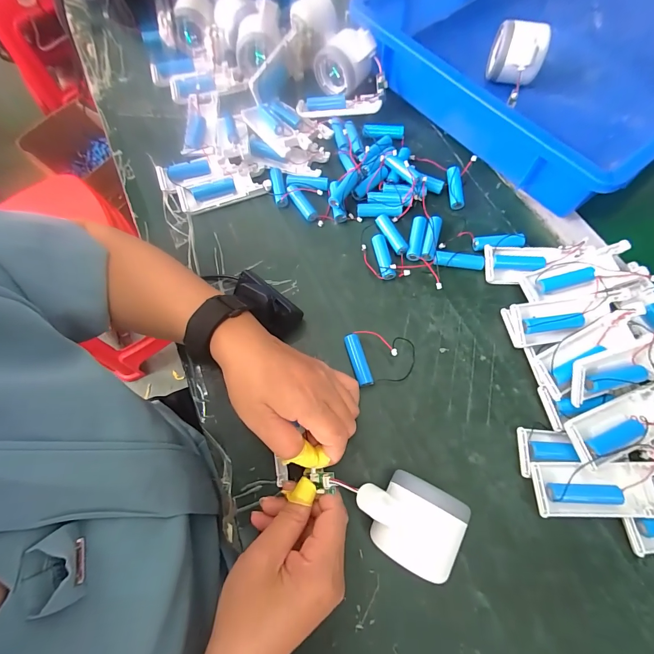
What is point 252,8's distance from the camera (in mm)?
433

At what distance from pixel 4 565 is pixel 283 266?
0.295 metres

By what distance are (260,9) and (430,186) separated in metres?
0.311

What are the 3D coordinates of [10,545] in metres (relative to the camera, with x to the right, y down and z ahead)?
(-0.169, 0.117, 0.185)

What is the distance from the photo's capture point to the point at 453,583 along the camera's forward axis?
0.880ft

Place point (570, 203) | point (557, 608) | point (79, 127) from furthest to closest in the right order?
point (79, 127) > point (570, 203) > point (557, 608)

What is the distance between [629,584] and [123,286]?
18.43 inches

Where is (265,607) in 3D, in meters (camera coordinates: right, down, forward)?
(-0.037, 0.171, 0.210)

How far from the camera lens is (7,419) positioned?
20.4cm

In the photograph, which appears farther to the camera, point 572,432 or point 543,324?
point 543,324

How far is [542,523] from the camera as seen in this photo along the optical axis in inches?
10.99

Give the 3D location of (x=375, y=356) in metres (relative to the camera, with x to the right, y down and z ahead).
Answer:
(0.047, 0.028, 0.332)

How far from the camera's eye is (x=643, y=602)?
25.7 cm

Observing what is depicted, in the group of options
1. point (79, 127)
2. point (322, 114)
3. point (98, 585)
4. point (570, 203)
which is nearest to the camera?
point (98, 585)

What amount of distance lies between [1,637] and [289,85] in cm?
58.9

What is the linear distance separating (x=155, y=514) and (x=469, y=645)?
0.819 feet

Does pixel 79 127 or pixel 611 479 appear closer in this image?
pixel 611 479

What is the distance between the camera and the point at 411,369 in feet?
1.071

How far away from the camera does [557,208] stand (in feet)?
1.189

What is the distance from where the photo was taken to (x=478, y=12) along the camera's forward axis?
484 millimetres

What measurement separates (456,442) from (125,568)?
10.44 inches

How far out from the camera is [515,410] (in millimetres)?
310

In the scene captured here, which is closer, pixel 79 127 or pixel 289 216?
pixel 289 216
